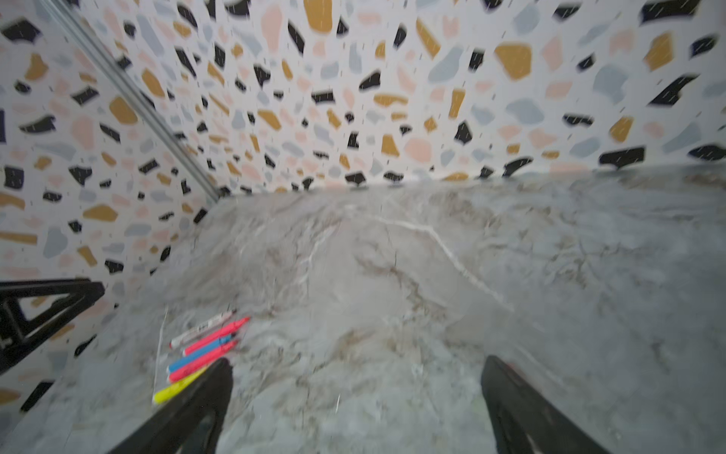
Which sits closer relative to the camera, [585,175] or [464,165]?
[585,175]

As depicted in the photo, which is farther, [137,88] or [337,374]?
[137,88]

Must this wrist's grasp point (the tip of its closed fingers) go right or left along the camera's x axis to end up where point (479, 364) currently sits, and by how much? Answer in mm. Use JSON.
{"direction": "right", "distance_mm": 143}

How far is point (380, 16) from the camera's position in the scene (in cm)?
40.6

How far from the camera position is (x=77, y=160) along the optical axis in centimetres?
59.6

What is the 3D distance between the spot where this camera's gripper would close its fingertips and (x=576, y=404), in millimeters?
289

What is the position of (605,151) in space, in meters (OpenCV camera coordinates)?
(0.417, -0.114, 0.426)

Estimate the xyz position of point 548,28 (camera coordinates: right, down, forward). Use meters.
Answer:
(0.264, -0.253, 0.351)

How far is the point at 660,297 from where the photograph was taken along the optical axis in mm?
284

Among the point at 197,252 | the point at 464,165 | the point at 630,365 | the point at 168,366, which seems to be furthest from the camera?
the point at 197,252

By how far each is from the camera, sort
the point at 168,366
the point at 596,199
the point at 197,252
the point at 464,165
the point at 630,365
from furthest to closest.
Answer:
1. the point at 197,252
2. the point at 464,165
3. the point at 168,366
4. the point at 596,199
5. the point at 630,365

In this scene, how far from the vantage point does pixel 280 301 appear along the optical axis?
1.514ft

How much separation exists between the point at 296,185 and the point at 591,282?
0.654 m

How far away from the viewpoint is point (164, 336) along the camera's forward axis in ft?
1.636

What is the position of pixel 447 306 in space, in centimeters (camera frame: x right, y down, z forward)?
(12.5, 10.7, 35.5)

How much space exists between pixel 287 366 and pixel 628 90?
24.39 inches

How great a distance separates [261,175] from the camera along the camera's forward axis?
75.6 cm

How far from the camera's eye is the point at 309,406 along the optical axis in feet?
1.076

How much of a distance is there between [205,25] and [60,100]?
38.7cm

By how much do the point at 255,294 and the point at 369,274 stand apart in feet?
0.758

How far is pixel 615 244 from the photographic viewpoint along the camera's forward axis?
1.106 ft

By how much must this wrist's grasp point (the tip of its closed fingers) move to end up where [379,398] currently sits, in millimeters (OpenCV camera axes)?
(27, 147, 214)

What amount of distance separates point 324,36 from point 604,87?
44.6 cm

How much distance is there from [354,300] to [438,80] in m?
0.378

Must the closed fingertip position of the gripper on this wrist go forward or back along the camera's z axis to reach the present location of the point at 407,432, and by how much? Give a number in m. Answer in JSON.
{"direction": "forward", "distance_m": 0.183}

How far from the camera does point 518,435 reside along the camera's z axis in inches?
3.10
